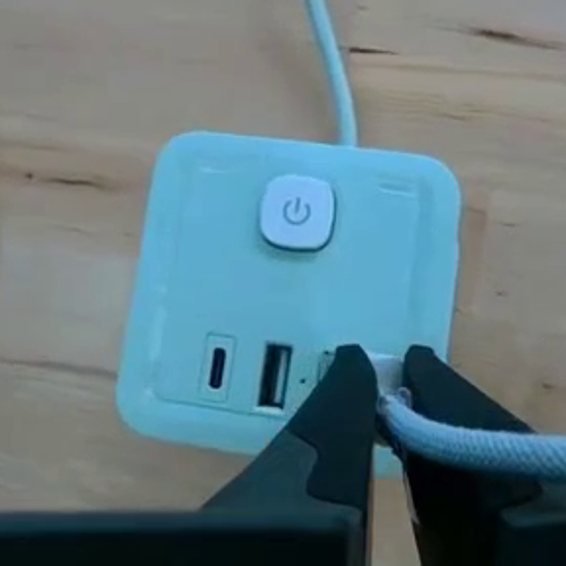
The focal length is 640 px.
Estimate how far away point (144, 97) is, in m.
0.226
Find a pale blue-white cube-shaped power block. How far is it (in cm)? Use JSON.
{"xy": [242, 303], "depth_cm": 12.9}
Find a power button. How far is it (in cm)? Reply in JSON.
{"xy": [299, 205], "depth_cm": 12.8}
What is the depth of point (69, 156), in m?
0.226
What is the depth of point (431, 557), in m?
0.082
